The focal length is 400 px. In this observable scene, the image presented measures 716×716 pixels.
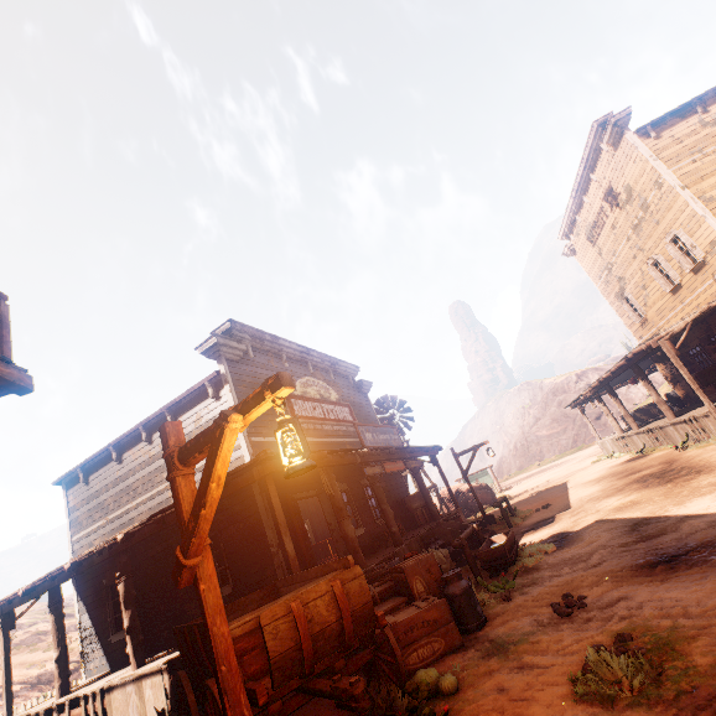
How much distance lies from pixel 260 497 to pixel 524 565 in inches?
244

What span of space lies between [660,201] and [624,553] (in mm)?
15530

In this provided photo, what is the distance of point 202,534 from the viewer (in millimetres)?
3126

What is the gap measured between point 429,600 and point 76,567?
8.68 meters

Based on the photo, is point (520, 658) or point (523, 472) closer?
point (520, 658)

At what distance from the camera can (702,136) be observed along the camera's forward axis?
14953 mm

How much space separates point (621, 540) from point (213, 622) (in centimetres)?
705

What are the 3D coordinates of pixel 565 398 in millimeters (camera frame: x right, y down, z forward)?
(29058, 5765, 55849)

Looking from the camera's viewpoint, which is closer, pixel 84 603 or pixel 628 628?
pixel 628 628

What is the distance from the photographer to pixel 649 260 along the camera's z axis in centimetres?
1822

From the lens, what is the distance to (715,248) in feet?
47.6

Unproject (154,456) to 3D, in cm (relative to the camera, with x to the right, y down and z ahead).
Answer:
(-624, 303, 1205)

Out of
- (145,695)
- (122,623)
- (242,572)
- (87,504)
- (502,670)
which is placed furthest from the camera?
(87,504)

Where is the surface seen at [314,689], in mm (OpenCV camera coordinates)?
(-438, 3268, 3880)

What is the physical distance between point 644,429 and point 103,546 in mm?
20369

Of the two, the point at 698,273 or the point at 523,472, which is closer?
the point at 698,273

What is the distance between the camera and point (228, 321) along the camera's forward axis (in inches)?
486

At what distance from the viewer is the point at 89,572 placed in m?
12.4

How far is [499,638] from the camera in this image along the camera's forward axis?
5.05m

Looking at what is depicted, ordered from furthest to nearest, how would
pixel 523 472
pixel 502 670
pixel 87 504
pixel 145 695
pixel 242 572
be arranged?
pixel 523 472 > pixel 87 504 > pixel 242 572 > pixel 145 695 > pixel 502 670

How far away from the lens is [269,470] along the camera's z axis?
25.2ft

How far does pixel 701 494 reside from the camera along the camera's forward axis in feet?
25.1

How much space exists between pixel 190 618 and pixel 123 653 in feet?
9.34
